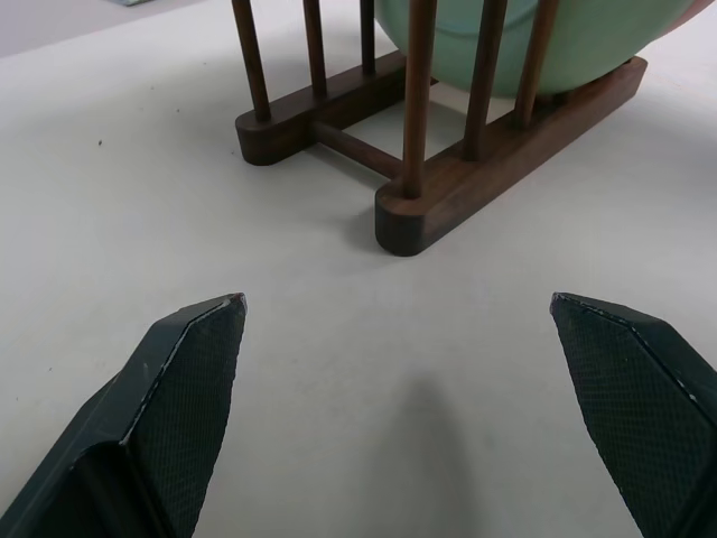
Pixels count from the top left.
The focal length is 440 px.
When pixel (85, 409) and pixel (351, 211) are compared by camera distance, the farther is pixel (351, 211).
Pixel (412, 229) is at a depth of 0.161 meters.
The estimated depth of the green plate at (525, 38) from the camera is 0.178 meters.
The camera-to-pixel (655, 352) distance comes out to 0.069 meters.
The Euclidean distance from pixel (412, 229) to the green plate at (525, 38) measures 0.095 meters.
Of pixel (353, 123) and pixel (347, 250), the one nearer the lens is pixel (347, 250).
